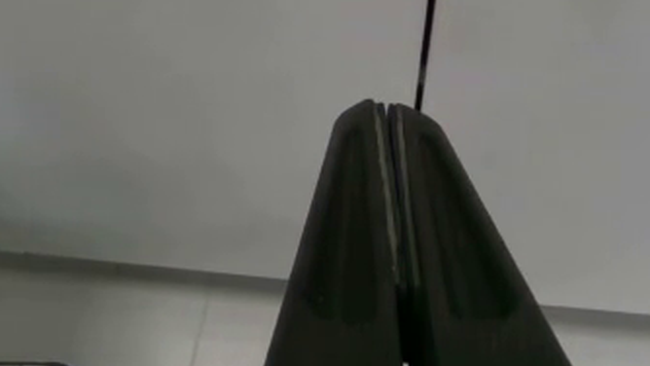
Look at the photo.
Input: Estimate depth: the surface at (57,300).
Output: It's roughly 767 mm from the lens.
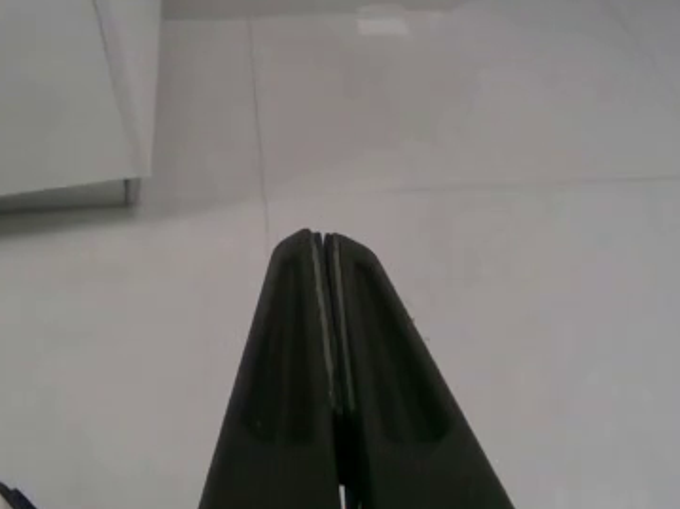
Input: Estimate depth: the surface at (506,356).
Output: It's roughly 825 mm from the lens.
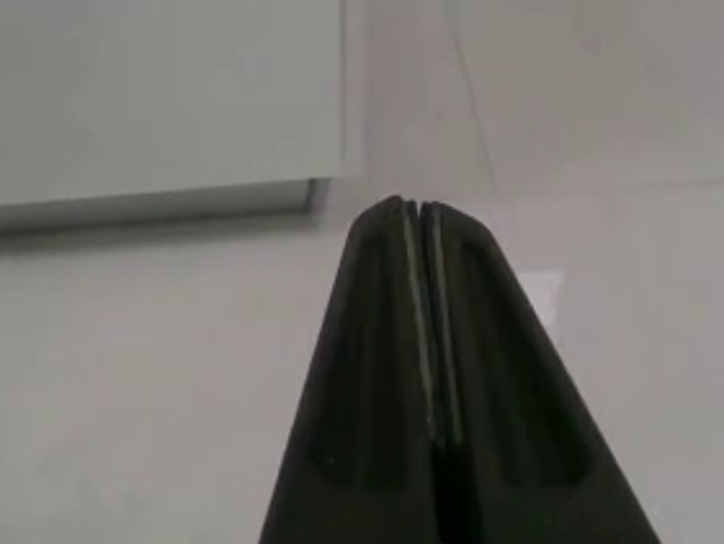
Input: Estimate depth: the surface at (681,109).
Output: It's roughly 1000 mm from the lens.
